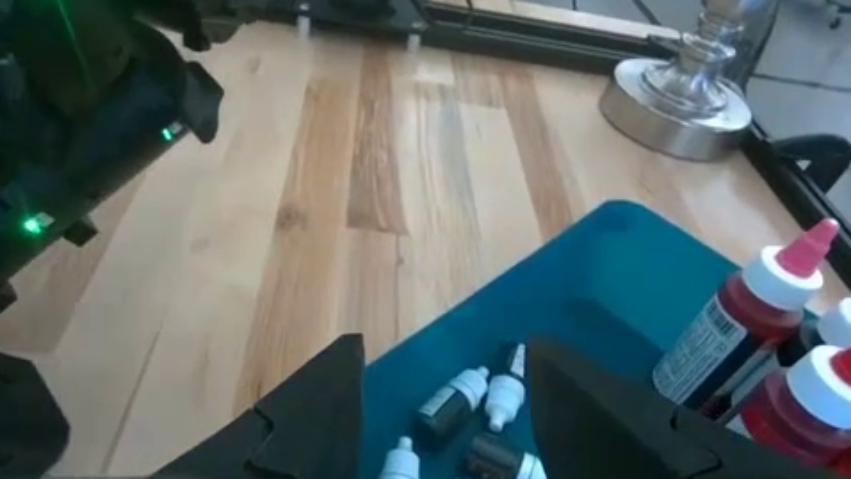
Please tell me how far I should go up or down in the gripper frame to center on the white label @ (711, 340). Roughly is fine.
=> The up/down offset of the white label @ (711, 340) from the tool axis, in gripper coordinates, is 8 centimeters down.
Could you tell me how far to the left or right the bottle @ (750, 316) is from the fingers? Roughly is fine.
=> 15 centimeters right to line up with the bottle @ (750, 316).
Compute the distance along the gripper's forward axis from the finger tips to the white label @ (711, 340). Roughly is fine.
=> 14 centimeters forward.
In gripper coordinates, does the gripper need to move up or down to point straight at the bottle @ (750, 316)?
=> In the end effector's frame, the vertical direction toward the bottle @ (750, 316) is down.
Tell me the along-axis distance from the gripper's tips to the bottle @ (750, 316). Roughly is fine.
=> 13 centimeters or so.
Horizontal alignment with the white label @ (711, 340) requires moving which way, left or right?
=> That's right.
